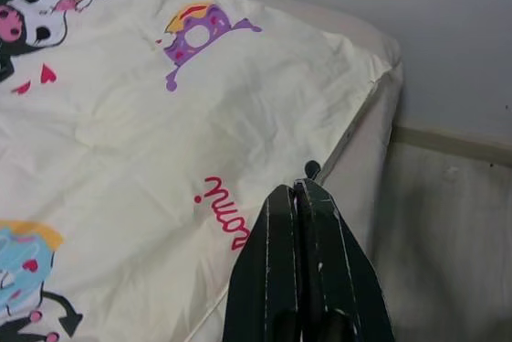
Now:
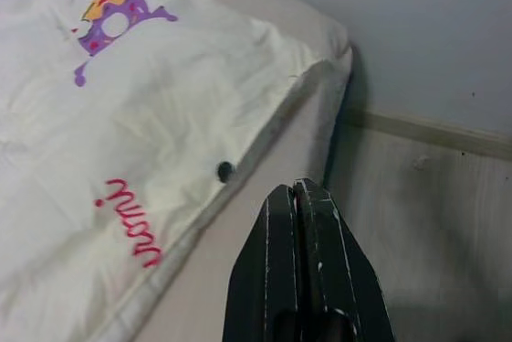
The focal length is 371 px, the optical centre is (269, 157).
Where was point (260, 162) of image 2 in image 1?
[333, 165]
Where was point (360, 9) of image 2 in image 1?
[407, 26]
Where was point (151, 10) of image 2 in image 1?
[232, 23]
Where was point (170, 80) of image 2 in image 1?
[256, 85]
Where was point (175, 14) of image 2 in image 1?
[258, 25]
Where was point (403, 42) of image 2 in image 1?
[446, 57]
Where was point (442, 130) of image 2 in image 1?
[473, 144]
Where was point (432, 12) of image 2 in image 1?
[478, 28]
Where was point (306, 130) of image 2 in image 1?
[373, 135]
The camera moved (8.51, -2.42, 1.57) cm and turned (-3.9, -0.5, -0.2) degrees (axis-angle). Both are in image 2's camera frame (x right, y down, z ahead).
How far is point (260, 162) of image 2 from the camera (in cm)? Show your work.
Same point in image 1: (333, 165)
Lens distortion: small
With the camera's turn undone = (333, 165) rotated by (3.9, 0.5, 0.2) degrees = (336, 140)
Disparity in x = 336 - 260 = 76 px
Pixels from centre = 336 - 269 = 67 px
Depth = (focal length × move right - pixels from centre × move ahead) / disparity = (371 × 8.51 - 67 × 1.57) / 76 = (3157.21 - 105.19) / 76 = 3052.02 / 76 = 40.2 cm
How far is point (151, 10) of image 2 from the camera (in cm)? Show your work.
Same point in image 1: (232, 23)
Lens distortion: small
With the camera's turn undone = (232, 23) rotated by (3.9, 0.5, 0.2) degrees = (235, -6)
Disparity in x = 235 - 151 = 84 px
Pixels from centre = 235 - 269 = -34 px
Depth = (focal length × move right - pixels from centre × move ahead) / disparity = (371 × 8.51 - (-34) × 1.57) / 84 = (3157.21 - (-53.38)) / 84 = 3210.59 / 84 = 38.2 cm
